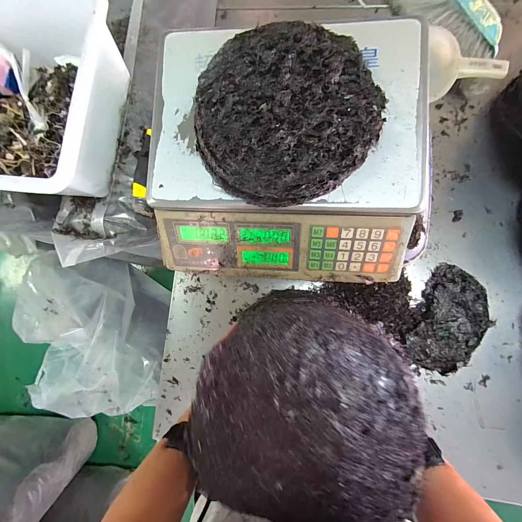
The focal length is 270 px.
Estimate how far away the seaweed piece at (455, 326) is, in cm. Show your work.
Endpoints: (474, 277), (421, 367)
Physical size: about 19.9 cm
Size in the image = sqrt((474 - 421)^2 + (367 - 277)^2) = 104 px
Distance from the camera = focal length * physical size / size in the image = 270 * 19.9 / 104 = 51.7 cm
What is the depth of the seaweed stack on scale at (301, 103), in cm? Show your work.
Endpoints: (193, 110), (385, 110)
Physical size: about 21.4 cm
Size in the image = 385 - 193 = 192 px
Distance from the camera = focal length * physical size / size in the image = 270 * 21.4 / 192 = 30.1 cm
